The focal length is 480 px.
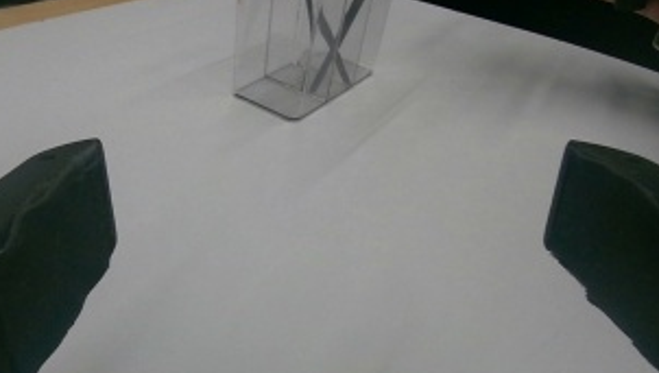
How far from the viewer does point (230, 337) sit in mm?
191

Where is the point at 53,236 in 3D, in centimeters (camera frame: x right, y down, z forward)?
(-4.1, 0.7, 6.7)

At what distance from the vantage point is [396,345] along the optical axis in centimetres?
20.2

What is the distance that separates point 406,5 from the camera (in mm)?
600

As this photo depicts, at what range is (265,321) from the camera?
20.0 cm

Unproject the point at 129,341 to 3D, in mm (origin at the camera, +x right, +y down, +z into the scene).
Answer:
(-79, 61, 181)

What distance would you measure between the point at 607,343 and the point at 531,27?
1.820 ft

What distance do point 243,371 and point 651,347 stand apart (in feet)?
0.468

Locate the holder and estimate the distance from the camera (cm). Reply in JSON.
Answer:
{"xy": [315, 25], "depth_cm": 29.8}

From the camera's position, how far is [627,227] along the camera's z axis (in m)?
0.075

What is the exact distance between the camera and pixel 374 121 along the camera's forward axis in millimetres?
352

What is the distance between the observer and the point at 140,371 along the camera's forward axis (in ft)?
0.567

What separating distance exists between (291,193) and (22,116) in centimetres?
17.9

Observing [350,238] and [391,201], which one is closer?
[350,238]

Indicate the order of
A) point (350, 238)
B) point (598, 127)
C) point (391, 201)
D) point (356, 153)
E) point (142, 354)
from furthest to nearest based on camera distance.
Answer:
point (598, 127) → point (356, 153) → point (391, 201) → point (350, 238) → point (142, 354)

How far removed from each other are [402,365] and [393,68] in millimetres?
299

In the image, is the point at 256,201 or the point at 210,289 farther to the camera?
the point at 256,201

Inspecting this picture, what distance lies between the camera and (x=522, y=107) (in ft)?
1.342
